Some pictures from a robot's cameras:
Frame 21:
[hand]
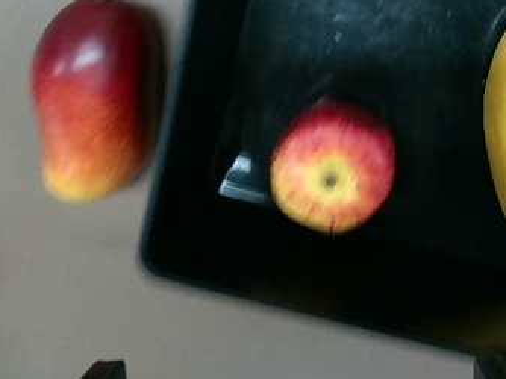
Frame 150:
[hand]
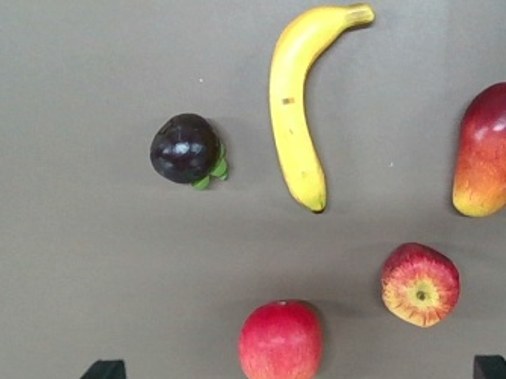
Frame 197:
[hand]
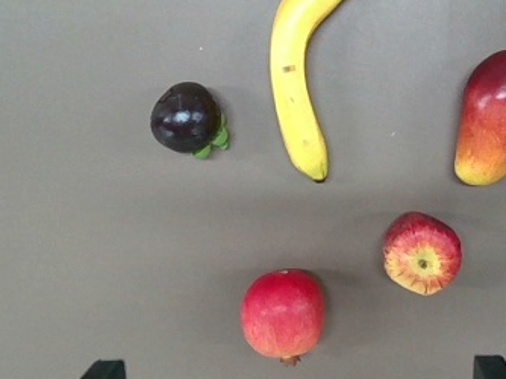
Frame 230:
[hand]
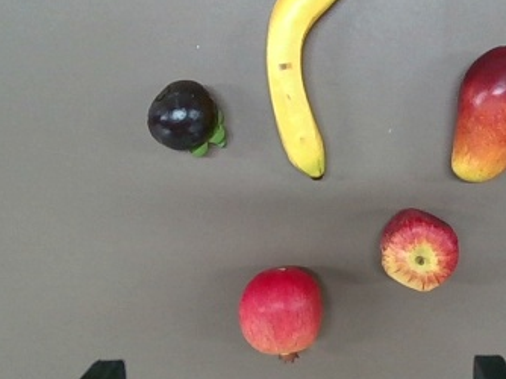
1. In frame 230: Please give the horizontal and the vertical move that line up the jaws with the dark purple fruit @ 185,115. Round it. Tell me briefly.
Adjust 12 centimetres to the left and 6 centimetres up.
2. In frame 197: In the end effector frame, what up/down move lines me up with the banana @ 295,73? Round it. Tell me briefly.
Roughly 10 centimetres up.
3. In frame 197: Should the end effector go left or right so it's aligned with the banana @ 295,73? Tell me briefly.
Looks like left.
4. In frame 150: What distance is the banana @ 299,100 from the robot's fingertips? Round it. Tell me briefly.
About 36 centimetres.
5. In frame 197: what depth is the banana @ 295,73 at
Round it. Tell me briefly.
About 50 centimetres.
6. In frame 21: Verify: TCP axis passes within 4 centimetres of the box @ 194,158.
No.
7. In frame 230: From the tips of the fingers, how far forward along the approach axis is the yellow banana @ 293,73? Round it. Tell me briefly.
Approx. 35 centimetres.
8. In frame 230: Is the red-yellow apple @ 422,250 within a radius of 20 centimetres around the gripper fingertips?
No.
